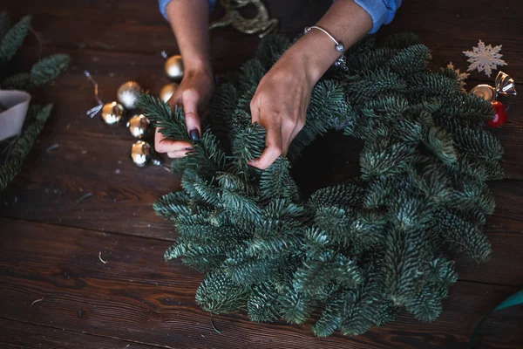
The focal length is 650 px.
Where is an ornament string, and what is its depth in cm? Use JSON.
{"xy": [96, 97], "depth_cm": 88.6}
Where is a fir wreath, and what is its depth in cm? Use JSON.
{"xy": [347, 219], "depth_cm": 62.4}
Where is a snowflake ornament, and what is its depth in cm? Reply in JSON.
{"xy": [485, 58], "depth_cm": 79.5}
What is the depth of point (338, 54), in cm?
70.5
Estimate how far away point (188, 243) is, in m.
0.685
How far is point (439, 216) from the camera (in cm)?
63.5
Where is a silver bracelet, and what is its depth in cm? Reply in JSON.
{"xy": [337, 47], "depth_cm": 70.0}
